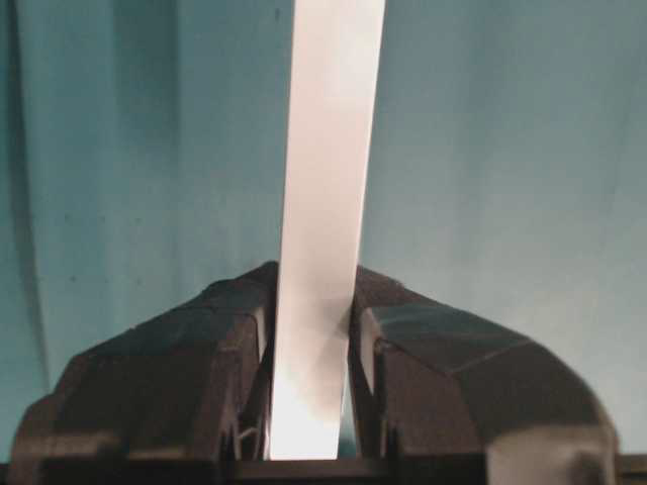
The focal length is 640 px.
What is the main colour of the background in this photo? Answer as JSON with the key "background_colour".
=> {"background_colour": "teal"}
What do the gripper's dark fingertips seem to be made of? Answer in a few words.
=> Dark plastic or rubber
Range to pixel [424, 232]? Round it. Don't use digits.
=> Thirty-eight centimetres.
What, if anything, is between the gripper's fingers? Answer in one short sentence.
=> A long, pale, narrow strip is between the gripper's fingers.
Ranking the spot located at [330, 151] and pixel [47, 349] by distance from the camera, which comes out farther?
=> Pixel [47, 349].
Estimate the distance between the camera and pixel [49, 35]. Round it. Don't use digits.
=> Thirty-five centimetres.
